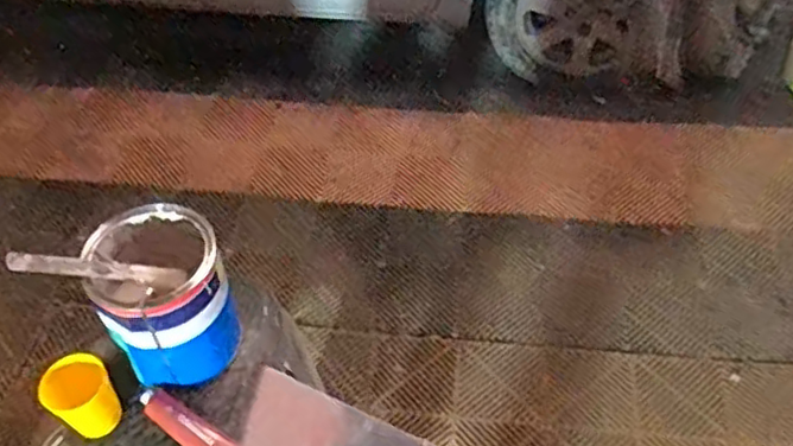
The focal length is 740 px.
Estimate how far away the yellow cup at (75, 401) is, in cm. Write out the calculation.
Opposite edges: (47, 368), (120, 422)
Real size ~ 11.8 cm
Apparent size = sqrt((120 - 47)**2 + (422 - 368)**2) = 91 px
Distance from the camera = focal length * real size / apparent size = 740 * 11.8 / 91 = 96.0 cm
